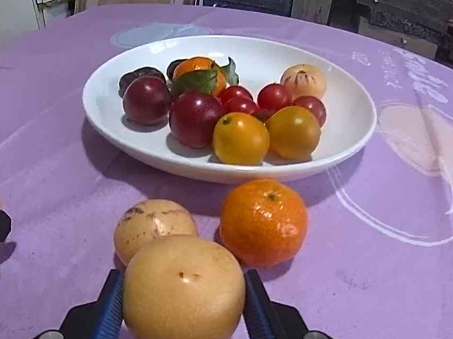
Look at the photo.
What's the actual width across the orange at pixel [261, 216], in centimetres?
4.6 cm.

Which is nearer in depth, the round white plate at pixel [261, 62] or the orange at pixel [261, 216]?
The orange.

